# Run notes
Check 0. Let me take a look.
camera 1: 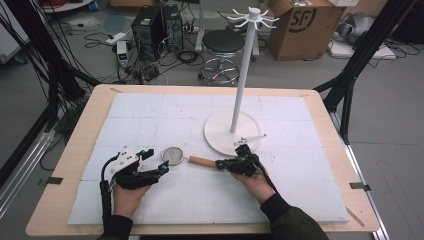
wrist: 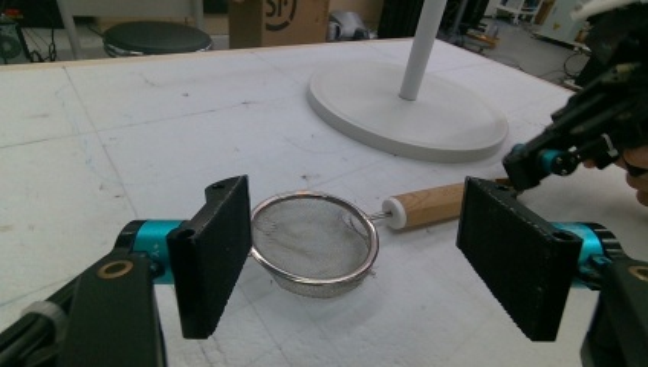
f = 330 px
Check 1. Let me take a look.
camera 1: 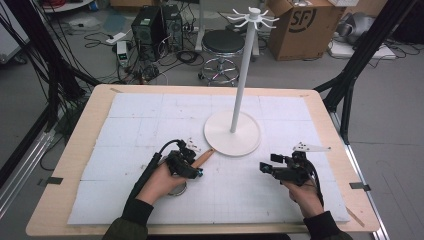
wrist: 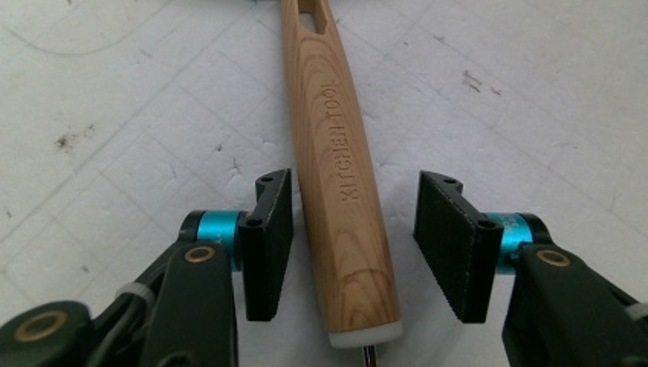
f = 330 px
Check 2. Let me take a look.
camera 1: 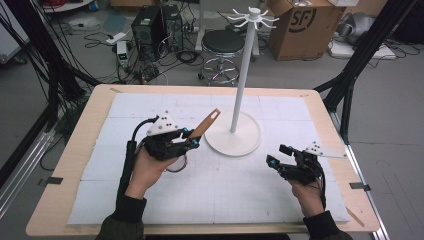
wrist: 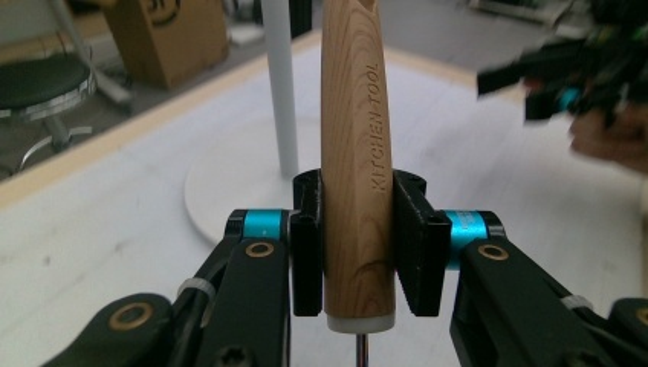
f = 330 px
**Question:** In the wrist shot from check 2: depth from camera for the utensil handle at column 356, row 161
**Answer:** 3.3 inches.

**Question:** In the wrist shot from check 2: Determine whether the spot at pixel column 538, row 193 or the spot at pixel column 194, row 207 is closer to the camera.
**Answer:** The spot at pixel column 194, row 207.

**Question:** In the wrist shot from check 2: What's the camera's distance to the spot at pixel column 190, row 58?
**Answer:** 68.4 inches.

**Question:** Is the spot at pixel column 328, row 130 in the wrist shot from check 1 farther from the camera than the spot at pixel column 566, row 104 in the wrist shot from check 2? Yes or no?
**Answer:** No.

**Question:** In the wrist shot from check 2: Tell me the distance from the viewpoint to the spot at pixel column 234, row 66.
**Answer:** 75.8 inches.

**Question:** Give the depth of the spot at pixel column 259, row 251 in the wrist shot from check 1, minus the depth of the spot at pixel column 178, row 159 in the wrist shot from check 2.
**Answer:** -12.0 inches.

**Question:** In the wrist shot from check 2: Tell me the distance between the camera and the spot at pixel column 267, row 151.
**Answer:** 14.5 inches.

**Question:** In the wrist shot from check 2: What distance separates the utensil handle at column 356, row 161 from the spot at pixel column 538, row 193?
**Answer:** 13.7 inches.

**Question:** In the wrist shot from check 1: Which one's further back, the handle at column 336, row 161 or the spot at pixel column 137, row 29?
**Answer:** The spot at pixel column 137, row 29.

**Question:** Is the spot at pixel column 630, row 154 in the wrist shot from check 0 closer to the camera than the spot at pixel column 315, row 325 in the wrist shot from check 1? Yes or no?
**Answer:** No.

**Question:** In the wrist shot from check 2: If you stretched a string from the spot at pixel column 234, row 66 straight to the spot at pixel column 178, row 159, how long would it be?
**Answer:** 67.8 inches.

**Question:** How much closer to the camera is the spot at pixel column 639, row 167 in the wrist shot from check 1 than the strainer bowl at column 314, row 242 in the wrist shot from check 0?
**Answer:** 2.8 inches.

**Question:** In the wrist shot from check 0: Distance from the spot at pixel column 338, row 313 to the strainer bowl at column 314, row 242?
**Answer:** 1.8 inches.

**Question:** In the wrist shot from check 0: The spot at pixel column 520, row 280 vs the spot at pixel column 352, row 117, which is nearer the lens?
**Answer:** The spot at pixel column 520, row 280.

